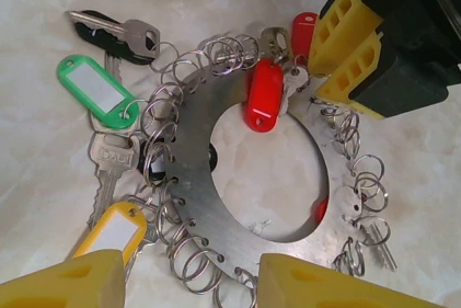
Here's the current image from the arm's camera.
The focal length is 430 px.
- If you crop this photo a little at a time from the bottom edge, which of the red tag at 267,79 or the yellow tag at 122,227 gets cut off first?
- the yellow tag
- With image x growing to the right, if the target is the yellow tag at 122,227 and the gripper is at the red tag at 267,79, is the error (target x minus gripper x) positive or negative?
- negative
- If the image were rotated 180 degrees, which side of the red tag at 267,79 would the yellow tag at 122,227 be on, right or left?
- right
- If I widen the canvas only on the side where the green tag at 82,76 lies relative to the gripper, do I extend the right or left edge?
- left
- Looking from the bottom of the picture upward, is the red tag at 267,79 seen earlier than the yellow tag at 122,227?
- no
